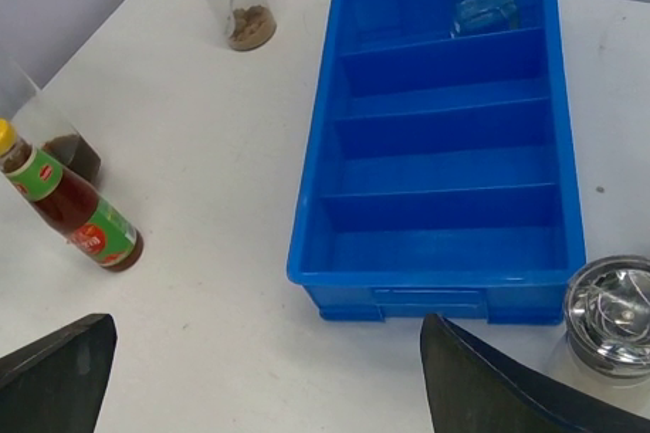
In the pointing direction, the distance still to close between the jaws and the red sauce bottle at (x=64, y=199) is 10 inches.
The side offset from the fingertips to the red sauce bottle at (x=64, y=199) works out to 8 inches to the left.
